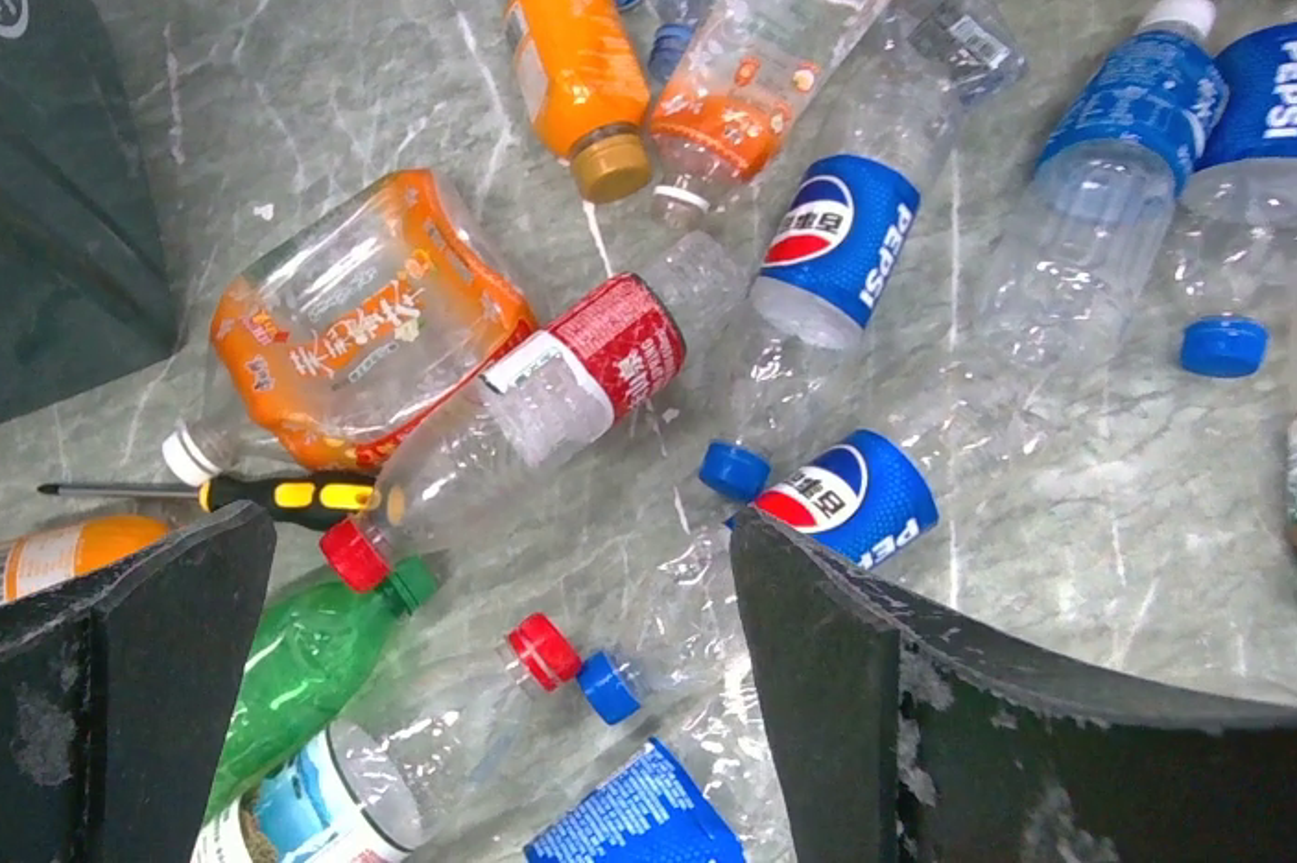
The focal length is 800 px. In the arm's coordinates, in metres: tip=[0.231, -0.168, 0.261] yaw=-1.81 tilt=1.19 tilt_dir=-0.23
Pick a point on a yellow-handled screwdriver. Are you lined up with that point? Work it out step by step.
Yellow-handled screwdriver: at (307, 498)
Where the gripper would land, going straight down: (534, 609)
Error right in the image ≈ -0.111 m
Error up in the image ≈ 0.052 m
Image right, in the arm's axes = (cos(yaw), sin(yaw)) = (cos(-1.81), sin(-1.81)) = (-0.237, -0.972)
Image up, in the arm's axes = (-sin(yaw), cos(yaw)) = (0.972, -0.237)
Move = error right × image right + error up × image up = -0.111 × (-0.237, -0.972) + 0.052 × (0.972, -0.237) = (0.077, 0.096) m
New position = tip + move = (0.231, -0.168) + (0.077, 0.096) = (0.308, -0.072) m
Length of the move = √(0.077² + 0.096²) = 0.123 m
Lined up (within 0.02 m)? 0.123 ≥ 0.02, so no
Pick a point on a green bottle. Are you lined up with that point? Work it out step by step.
Green bottle: at (323, 631)
Where the gripper would land, going straight down: (534, 609)
Error right in the image ≈ -0.092 m
Error up in the image ≈ -0.010 m
Image right, in the arm's axes = (cos(yaw), sin(yaw)) = (cos(-1.81), sin(-1.81)) = (-0.237, -0.972)
Image up, in the arm's axes = (-sin(yaw), cos(yaw)) = (0.972, -0.237)
Move = error right × image right + error up × image up = -0.092 × (-0.237, -0.972) + (-0.010) × (0.972, -0.237) = (0.012, 0.092) m
New position = tip + move = (0.231, -0.168) + (0.012, 0.092) = (0.243, -0.076) m
Length of the move = √(0.012² + 0.092²) = 0.093 m
Lined up (within 0.02 m)? 0.093 ≥ 0.02, so no
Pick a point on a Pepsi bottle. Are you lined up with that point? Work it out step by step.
Pepsi bottle: at (938, 56)
Where the gripper would land, going straight down: (534, 609)
Error right in the image ≈ 0.210 m
Error up in the image ≈ 0.282 m
Image right, in the arm's axes = (cos(yaw), sin(yaw)) = (cos(-1.81), sin(-1.81)) = (-0.237, -0.972)
Image up, in the arm's axes = (-sin(yaw), cos(yaw)) = (0.972, -0.237)
Move = error right × image right + error up × image up = 0.210 × (-0.237, -0.972) + 0.282 × (0.972, -0.237) = (0.224, -0.271) m
New position = tip + move = (0.231, -0.168) + (0.224, -0.271) = (0.455, -0.439) m
Length of the move = √(0.224² + (-0.271)²) = 0.352 m
Lined up (within 0.02 m)? 0.352 ≥ 0.02, so no
